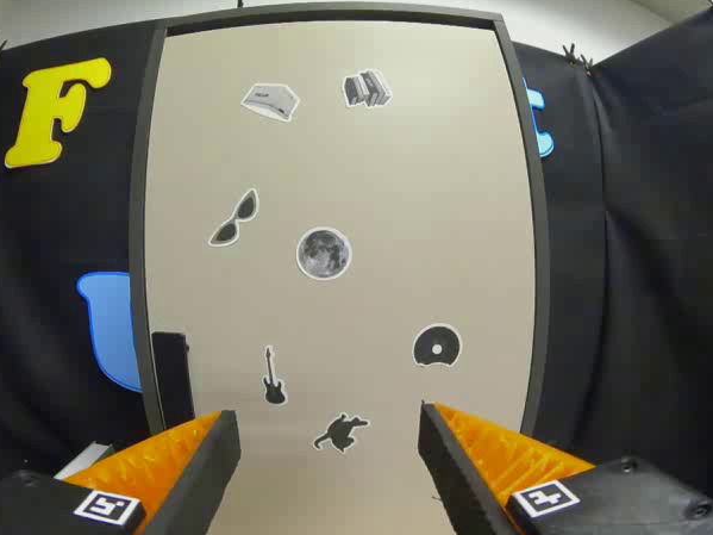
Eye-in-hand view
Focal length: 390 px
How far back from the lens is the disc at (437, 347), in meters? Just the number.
0.330
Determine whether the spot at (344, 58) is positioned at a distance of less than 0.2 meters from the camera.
No
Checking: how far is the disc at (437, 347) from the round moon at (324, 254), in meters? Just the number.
0.135
